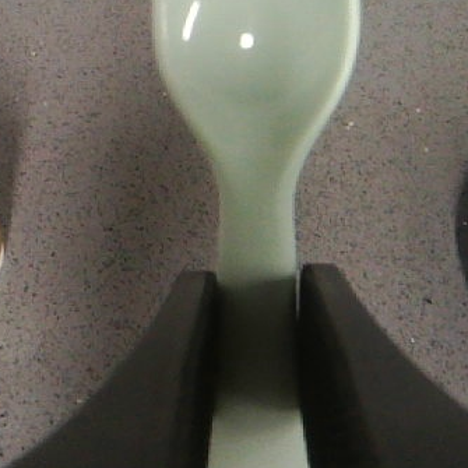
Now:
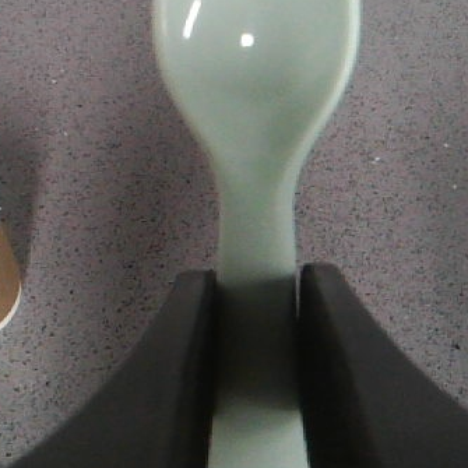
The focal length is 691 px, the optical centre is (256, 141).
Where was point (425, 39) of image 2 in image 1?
[398, 10]
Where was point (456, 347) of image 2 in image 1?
[427, 301]
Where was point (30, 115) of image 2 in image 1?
[10, 86]
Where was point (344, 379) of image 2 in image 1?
on the gripper
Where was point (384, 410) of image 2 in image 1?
on the gripper
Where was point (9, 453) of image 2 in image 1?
out of view
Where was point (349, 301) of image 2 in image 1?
on the gripper
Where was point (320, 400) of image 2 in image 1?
on the gripper
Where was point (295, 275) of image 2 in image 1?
on the gripper
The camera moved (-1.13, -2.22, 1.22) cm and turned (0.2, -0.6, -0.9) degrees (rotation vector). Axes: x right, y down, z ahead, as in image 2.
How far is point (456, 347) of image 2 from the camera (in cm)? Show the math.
In image 1: (427, 301)
Lens distortion: small
With the camera's turn undone = (427, 301) rotated by (-0.2, 0.6, 0.9) degrees = (432, 307)
Shift in y = 307 - 347 = -40 px
Pixels from centre = 307 - 141 = 166 px
Depth = (focal length * move down - pixels from centre * move ahead) / shift = (691 * (-2.22) - 166 * 1.22) / (-40) = (-1534.02 - 202.52) / (-40) = -1736.54 / (-40) = 43.4 cm
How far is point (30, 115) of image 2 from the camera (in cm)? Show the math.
In image 1: (10, 86)
Lens distortion: small
With the camera's turn undone = (10, 86) rotated by (-0.2, 0.6, 0.9) degrees = (19, 85)
Shift in y = 85 - 115 = -30 px
Pixels from centre = 85 - 141 = -56 px
Depth = (focal length * move down - pixels from centre * move ahead) / shift = (691 * (-2.22) - (-56) * 1.22) / (-30) = (-1534.02 - (-68.32)) / (-30) = -1465.7 / (-30) = 48.9 cm
